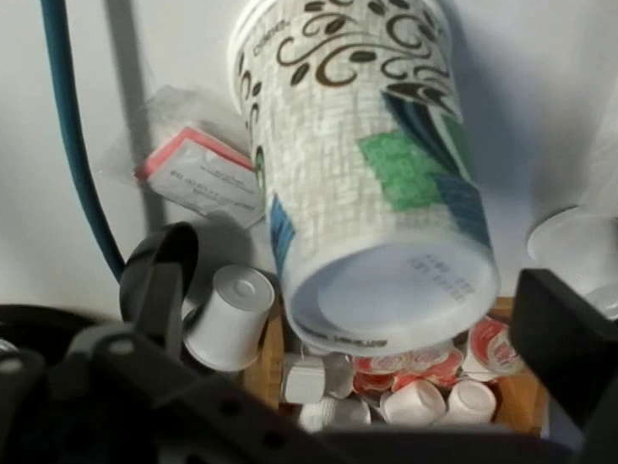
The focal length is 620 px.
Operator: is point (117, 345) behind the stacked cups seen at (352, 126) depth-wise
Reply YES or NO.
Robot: NO
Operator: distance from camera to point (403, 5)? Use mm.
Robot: ~224 mm
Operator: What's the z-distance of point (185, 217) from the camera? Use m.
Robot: ~0.321 m
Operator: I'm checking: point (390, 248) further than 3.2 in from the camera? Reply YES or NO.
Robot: YES
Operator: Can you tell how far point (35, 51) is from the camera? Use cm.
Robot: ~24.2 cm
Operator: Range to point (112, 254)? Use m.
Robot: ~0.304 m
